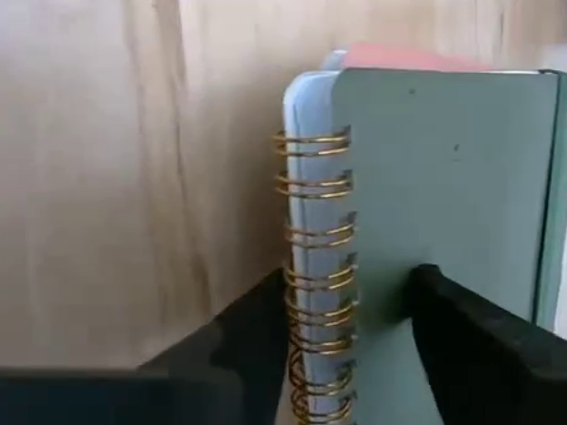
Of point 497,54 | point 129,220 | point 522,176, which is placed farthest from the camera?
point 497,54

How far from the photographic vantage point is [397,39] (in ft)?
0.405

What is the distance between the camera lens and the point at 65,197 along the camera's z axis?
0.083 metres

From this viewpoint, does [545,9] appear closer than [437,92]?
No

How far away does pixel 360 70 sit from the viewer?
3.28 inches

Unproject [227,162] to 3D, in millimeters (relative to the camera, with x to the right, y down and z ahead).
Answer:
(-13, -12, 101)

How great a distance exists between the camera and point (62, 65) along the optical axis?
3.10 inches

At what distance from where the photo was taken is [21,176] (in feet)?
0.258

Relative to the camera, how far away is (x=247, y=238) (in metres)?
0.108

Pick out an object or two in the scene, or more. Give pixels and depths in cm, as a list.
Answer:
- gold spiral (316, 233): 8.4 cm

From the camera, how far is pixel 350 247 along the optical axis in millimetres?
90

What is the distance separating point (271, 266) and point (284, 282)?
0.020m

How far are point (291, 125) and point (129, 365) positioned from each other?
0.219 ft

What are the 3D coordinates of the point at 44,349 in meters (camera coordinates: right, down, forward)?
(-0.049, 0.028, 0.086)

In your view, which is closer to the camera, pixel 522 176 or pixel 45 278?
pixel 45 278

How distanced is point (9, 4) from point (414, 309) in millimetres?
100

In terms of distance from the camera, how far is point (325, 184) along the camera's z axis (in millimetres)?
83

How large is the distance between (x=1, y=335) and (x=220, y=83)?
6.8 cm
